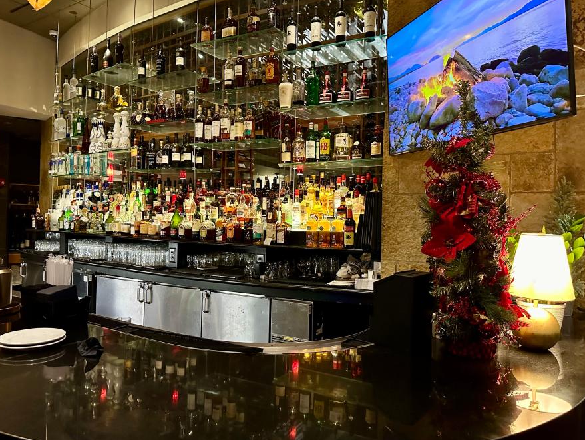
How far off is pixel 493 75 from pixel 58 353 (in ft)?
7.34

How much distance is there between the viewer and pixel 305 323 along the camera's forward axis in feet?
9.93

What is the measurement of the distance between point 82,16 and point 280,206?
4.55m

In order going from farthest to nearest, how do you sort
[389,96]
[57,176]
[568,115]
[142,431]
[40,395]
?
1. [57,176]
2. [389,96]
3. [568,115]
4. [40,395]
5. [142,431]

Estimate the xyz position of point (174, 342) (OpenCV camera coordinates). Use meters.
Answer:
(-0.46, 0.47, 1.70)

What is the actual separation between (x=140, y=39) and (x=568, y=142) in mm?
5013

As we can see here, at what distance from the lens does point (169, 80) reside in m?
5.04

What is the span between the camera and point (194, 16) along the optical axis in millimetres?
4927

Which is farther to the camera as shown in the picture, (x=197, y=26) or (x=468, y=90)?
(x=197, y=26)

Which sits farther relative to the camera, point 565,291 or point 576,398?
point 565,291

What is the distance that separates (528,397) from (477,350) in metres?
0.31

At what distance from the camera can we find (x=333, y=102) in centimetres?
354

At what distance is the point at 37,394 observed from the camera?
1152 millimetres

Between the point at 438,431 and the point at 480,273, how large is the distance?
600 millimetres

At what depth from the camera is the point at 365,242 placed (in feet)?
10.4

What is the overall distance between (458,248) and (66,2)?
20.6 ft

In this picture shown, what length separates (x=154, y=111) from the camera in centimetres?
514

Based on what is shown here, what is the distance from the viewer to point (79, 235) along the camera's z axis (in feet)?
16.4

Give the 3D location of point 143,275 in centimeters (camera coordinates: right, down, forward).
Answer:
(-133, 49, 387)

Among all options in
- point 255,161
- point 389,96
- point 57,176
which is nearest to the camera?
point 389,96

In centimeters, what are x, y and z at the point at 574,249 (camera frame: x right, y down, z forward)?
(131, 14, 202)

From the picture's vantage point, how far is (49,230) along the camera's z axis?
5.37 metres

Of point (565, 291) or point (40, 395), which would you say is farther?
point (565, 291)
